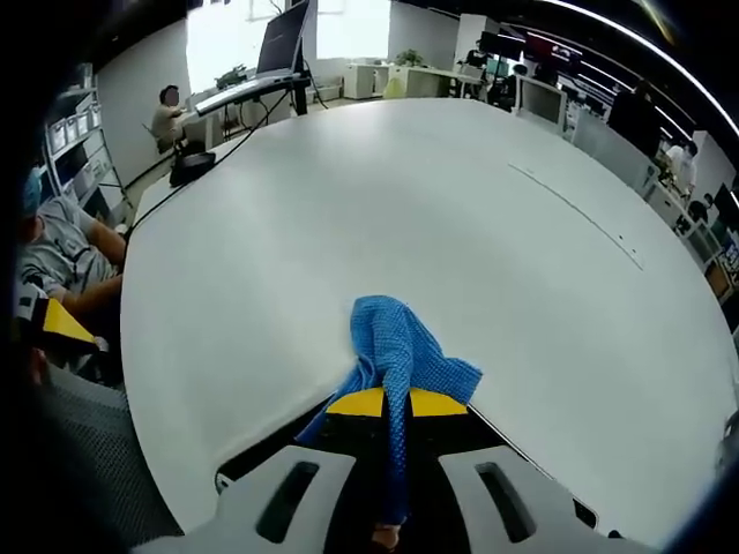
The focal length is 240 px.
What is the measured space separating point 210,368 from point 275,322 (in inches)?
2.39

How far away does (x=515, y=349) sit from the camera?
0.490ft

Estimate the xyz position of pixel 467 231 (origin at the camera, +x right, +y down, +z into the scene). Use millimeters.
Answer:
(79, -47, 221)

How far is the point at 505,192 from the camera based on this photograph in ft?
0.913

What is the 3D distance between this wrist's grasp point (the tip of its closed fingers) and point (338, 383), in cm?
3.8

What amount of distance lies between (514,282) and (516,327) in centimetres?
4.4

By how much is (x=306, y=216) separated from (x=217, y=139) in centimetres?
214.9

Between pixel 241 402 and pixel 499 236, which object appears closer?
pixel 241 402

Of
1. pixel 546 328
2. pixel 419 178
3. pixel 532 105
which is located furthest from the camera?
pixel 532 105

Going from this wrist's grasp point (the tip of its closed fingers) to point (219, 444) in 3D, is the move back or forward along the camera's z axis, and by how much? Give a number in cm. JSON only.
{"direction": "back", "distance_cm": 2.8}

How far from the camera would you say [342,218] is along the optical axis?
0.731 feet

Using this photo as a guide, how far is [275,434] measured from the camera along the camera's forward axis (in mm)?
108

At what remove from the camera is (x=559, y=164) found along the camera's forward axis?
40.1cm

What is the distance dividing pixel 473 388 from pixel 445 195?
210 millimetres

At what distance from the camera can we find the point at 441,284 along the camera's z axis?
0.181 m

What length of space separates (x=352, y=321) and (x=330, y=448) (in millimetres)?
93

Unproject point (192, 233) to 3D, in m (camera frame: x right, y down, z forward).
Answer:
(-0.218, -0.054, 0.211)

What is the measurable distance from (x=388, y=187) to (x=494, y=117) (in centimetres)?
64.8

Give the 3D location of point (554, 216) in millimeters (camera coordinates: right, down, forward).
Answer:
(227, -86, 259)

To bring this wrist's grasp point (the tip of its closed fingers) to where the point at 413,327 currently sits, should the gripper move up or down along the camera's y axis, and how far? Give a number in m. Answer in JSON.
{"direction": "up", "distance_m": 0.030}

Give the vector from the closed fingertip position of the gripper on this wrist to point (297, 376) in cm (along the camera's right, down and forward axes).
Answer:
(-6.4, 0.3, 0.6)

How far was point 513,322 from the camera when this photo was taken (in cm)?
16.2

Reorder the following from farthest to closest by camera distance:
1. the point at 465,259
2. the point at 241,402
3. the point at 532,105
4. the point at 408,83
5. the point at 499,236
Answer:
the point at 408,83 > the point at 532,105 > the point at 499,236 > the point at 465,259 > the point at 241,402

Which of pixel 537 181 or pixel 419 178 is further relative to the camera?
pixel 537 181

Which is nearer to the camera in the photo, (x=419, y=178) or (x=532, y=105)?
(x=419, y=178)

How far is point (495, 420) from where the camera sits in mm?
119

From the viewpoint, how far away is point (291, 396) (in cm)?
12.6
